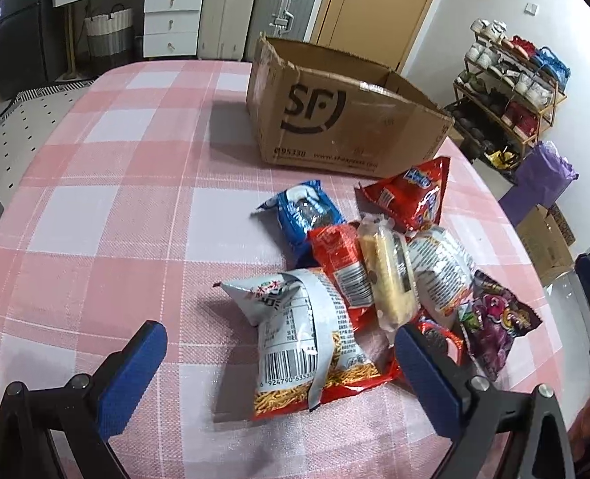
the spot at pixel 241,224 depth estimate:
23.1 cm.
the spot at pixel 126,368 depth estimate:
6.6 cm.
the noodle packet at 304,349 depth estimate:
12.3 cm.
the spot at pixel 82,82 depth estimate:
118.2 cm.
the spot at pixel 194,212 depth estimate:
22.8 cm.
the spot at pixel 124,110 depth estimate:
30.8 cm.
depth of the spot at pixel 218,220:
22.8 cm.
the spot at pixel 381,391 z distance from camera:
17.2 cm.
